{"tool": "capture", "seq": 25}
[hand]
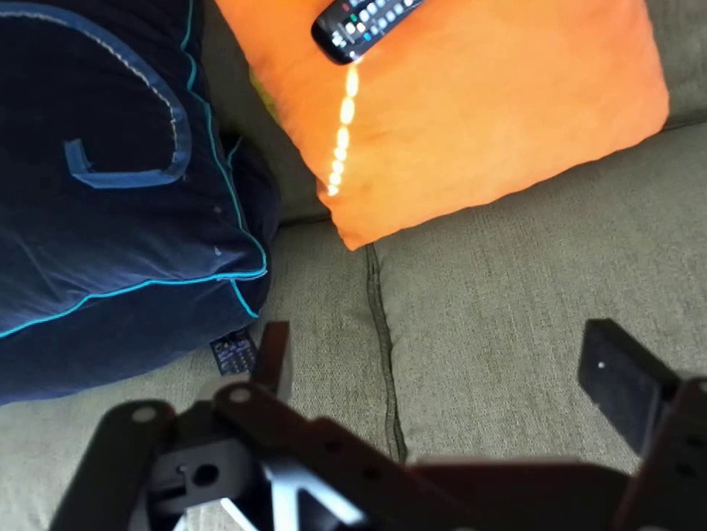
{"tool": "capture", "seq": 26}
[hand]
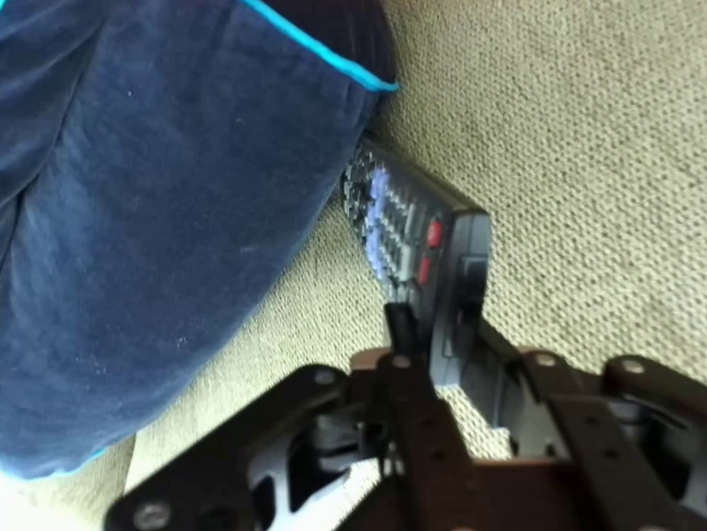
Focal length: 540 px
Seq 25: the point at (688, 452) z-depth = 9.1 cm
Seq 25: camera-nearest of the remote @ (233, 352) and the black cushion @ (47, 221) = The black cushion
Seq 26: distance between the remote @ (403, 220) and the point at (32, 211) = 19.8 cm
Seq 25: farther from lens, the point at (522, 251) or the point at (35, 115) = The point at (522, 251)
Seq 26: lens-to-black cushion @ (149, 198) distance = 24.6 cm
